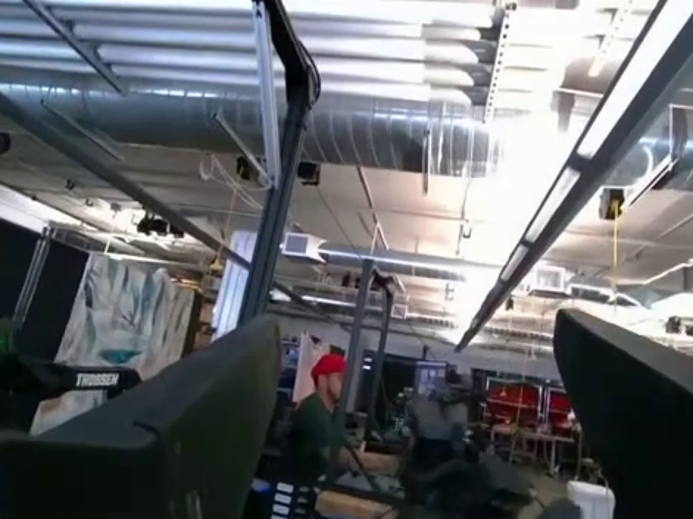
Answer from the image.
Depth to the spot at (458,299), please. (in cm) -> Approximately 498.0 centimetres
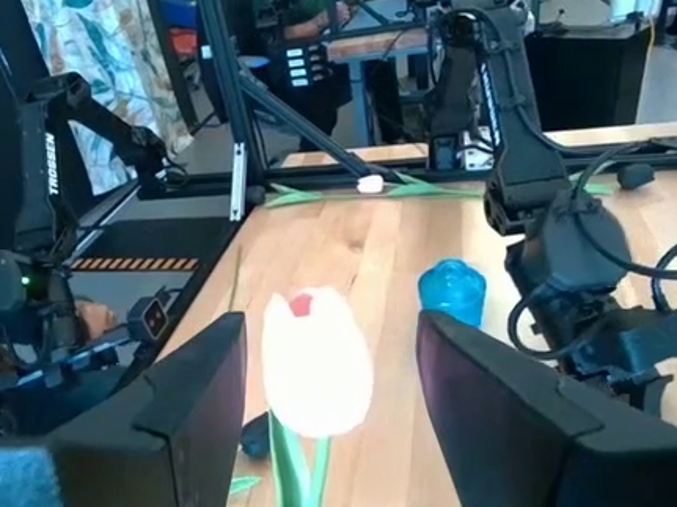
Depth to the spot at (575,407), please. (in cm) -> Approximately 6.8 centimetres
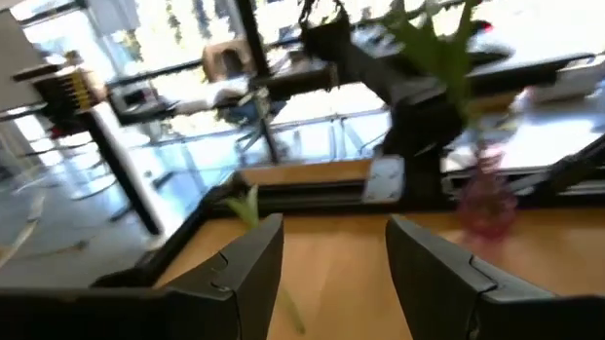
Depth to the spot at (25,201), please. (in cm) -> Approximately 341.2 centimetres
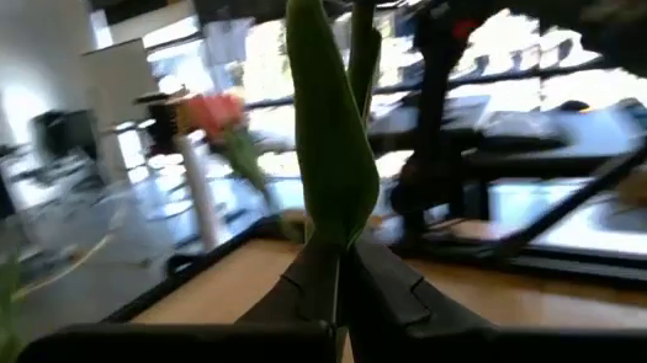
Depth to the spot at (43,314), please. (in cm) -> Approximately 231.8 centimetres
